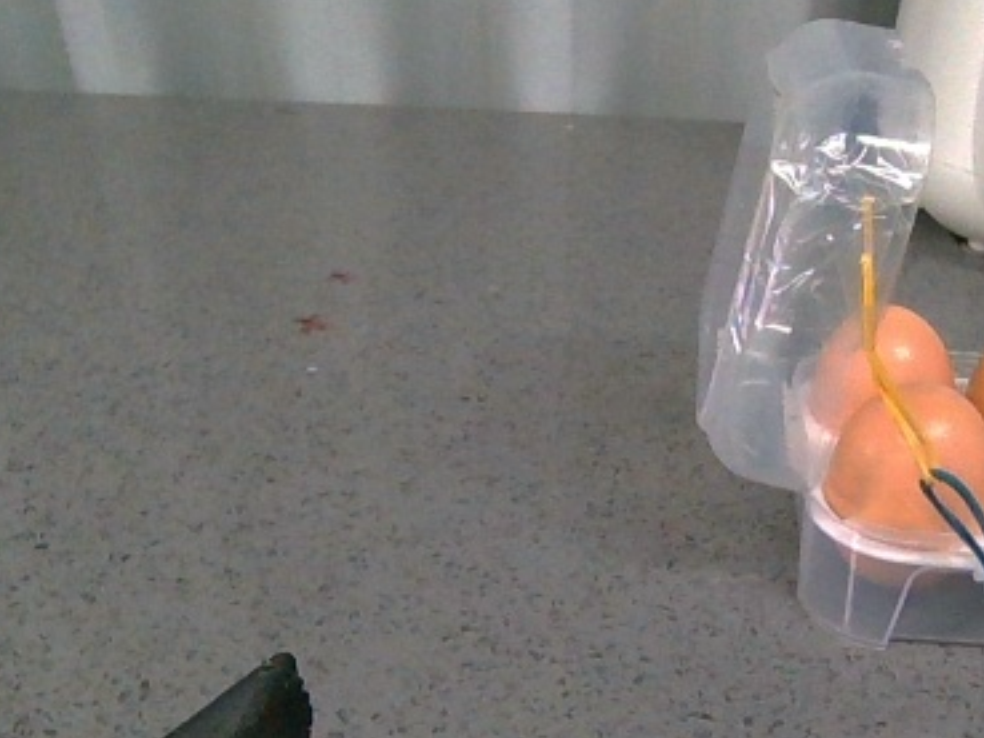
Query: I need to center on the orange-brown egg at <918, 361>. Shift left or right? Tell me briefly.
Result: Right, as far as I can tell.
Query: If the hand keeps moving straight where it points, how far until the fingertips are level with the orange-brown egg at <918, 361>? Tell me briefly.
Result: Looks like 0.180 metres.
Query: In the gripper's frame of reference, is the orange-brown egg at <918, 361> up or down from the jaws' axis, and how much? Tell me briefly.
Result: It's 0.046 metres down.
